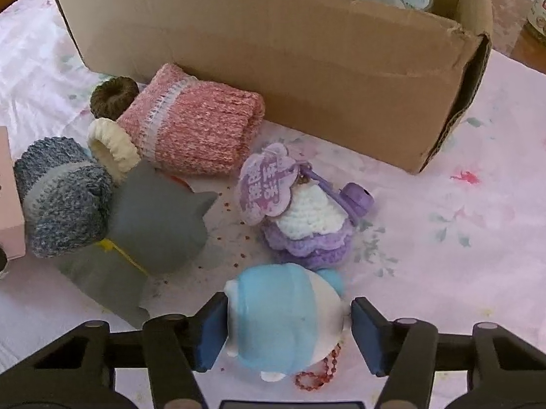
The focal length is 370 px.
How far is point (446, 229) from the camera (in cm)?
19.5
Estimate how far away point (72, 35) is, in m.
0.232
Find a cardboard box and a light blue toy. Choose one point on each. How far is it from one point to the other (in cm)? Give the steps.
Cardboard box: at (379, 79), depth ≈ 16.5 cm
Light blue toy: at (286, 312), depth ≈ 11.9 cm
Difference across the image ≈ 10.8 cm
Depth difference = 16.5 − 11.9 = 4.6 cm
Distance = √(difference across the image² + depth difference²) = √(10.8² + 4.6²) = 11.7 cm
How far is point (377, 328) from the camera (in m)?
0.101
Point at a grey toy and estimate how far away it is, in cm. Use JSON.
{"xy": [155, 223], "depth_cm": 15.0}
